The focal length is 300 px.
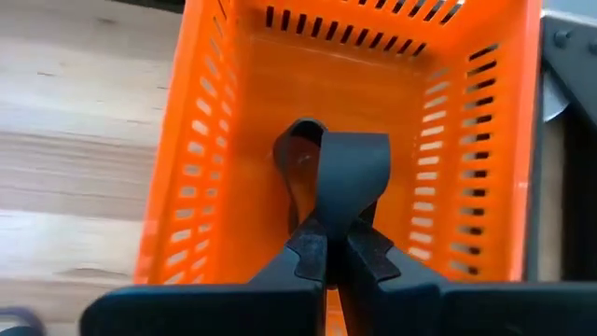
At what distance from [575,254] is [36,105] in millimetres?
268

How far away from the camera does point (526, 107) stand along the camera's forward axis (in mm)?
102

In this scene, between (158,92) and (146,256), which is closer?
(146,256)

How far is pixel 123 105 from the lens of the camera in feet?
0.44

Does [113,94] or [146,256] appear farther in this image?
[113,94]

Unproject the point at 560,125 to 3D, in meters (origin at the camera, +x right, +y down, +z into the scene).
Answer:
(0.138, -0.023, 0.162)

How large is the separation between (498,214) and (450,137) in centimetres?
4.0

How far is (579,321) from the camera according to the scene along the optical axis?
0.04 metres

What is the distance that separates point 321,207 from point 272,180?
0.185 feet

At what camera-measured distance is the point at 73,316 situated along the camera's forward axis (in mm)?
126

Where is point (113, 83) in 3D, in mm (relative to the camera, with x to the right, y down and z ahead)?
(-86, -38, 135)

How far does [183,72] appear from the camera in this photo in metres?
0.09

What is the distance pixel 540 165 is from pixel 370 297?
0.13 metres

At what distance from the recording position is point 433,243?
0.433ft

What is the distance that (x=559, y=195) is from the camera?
16.2cm

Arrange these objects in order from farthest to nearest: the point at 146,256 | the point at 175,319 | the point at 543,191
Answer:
the point at 543,191
the point at 146,256
the point at 175,319

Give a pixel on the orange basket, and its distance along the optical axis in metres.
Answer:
(220, 140), 0.125 metres

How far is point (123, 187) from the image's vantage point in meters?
0.13
